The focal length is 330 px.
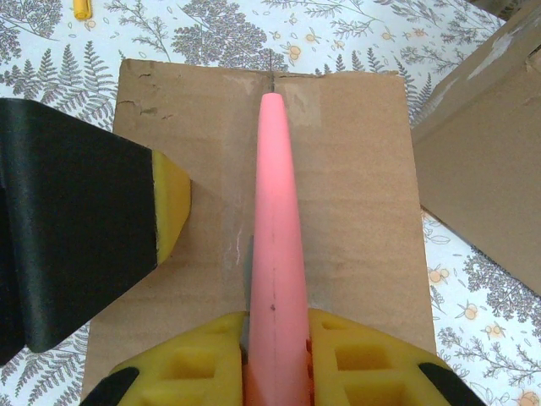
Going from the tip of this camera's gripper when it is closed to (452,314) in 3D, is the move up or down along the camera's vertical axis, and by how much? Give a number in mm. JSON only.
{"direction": "down", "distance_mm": 70}

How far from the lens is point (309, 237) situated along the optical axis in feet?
0.455

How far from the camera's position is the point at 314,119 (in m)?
0.150

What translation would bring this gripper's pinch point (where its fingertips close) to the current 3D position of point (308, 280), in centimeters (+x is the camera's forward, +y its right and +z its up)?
(4.2, 1.3, 0.4)

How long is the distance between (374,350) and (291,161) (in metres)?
0.057

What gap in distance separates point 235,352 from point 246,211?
0.237 ft

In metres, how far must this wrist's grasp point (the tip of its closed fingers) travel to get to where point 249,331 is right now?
0.021

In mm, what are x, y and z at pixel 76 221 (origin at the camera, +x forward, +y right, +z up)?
(76, -46, -4)

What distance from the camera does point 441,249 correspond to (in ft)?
1.062

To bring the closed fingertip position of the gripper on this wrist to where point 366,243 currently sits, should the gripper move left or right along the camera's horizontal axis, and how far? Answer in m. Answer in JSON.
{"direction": "right", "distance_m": 0.039}

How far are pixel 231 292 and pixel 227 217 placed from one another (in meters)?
0.029

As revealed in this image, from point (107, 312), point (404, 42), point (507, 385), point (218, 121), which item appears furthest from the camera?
point (404, 42)

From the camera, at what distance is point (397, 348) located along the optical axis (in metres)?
0.069

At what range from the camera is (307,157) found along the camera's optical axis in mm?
146

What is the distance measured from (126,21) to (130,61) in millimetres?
239

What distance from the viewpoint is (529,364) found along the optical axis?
0.311 metres

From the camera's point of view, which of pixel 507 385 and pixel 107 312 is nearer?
pixel 107 312

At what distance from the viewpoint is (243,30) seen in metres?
0.346

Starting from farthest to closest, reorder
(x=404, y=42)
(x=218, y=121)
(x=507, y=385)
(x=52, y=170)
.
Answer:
(x=404, y=42)
(x=507, y=385)
(x=218, y=121)
(x=52, y=170)

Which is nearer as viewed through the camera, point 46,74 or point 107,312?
point 107,312

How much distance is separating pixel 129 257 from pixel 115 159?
27 millimetres

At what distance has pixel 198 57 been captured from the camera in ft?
1.088

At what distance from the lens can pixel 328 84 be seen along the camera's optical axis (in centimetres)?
15.6

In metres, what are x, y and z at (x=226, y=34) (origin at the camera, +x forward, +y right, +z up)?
(0.342, -0.048, 0.176)

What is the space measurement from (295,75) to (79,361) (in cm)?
26.9

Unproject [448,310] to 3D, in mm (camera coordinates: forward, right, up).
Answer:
(311, 167, -103)
